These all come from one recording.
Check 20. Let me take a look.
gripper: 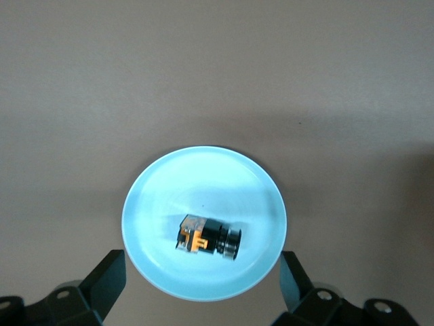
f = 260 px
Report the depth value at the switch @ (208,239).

10.9in

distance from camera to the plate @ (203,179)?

11.8in

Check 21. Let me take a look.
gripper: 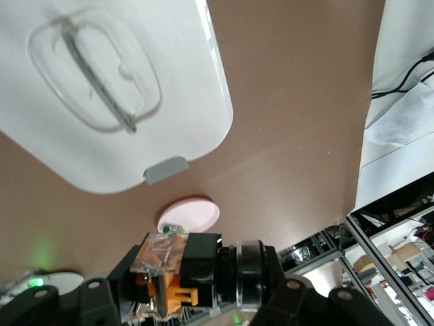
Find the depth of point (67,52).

9.1in

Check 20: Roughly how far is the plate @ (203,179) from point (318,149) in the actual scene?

5.4in

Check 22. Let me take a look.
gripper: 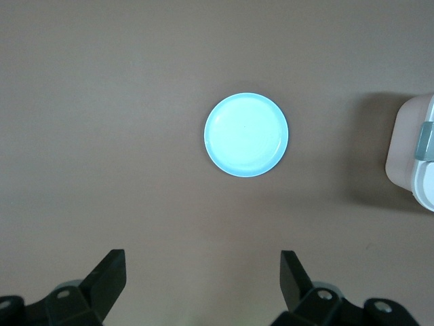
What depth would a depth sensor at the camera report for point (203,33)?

22.6in

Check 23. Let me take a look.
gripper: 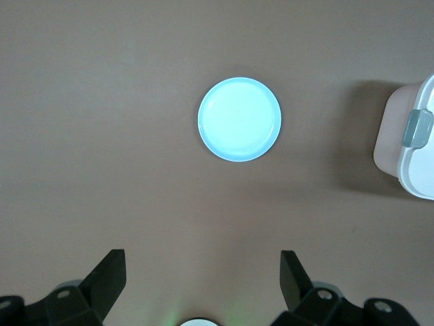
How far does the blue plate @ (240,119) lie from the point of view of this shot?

23.6in

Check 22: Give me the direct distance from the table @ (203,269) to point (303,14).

24.8in

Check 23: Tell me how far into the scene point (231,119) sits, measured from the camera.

23.6in

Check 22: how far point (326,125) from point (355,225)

9.8in

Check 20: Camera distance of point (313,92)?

11.4in

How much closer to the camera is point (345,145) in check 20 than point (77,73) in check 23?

11.3in

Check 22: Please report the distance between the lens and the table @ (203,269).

25.8in

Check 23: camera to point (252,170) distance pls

24.7in

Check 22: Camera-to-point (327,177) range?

23.8in

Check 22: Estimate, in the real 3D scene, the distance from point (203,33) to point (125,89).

8.5in

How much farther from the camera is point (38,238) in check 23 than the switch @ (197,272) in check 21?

21.6in

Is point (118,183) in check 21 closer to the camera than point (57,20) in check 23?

yes

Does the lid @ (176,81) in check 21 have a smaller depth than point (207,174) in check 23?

yes

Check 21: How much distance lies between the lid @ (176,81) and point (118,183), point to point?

6.6in

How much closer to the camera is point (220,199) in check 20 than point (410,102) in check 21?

16.6in

